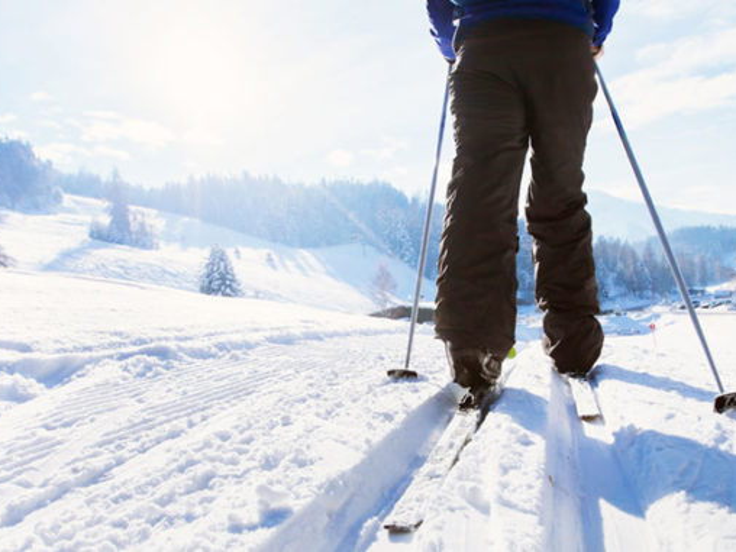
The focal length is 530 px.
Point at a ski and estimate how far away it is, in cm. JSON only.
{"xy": [439, 465], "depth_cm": 127.1}
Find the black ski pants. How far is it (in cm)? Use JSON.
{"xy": [487, 187], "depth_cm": 165.0}
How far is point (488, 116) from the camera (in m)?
1.672
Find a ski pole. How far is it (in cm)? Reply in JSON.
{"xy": [723, 397], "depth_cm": 139.1}
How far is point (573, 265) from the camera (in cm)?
189.3
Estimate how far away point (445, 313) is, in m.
1.630
